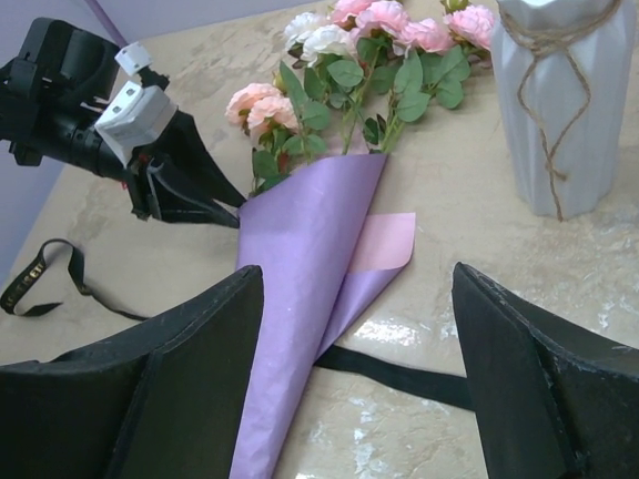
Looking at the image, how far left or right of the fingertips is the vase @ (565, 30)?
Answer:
Right by 0.105 m.
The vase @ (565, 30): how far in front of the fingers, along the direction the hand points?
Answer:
Roughly 0.132 m.
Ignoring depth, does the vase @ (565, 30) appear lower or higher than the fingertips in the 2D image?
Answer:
Higher.
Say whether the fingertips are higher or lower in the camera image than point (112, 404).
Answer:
Higher.
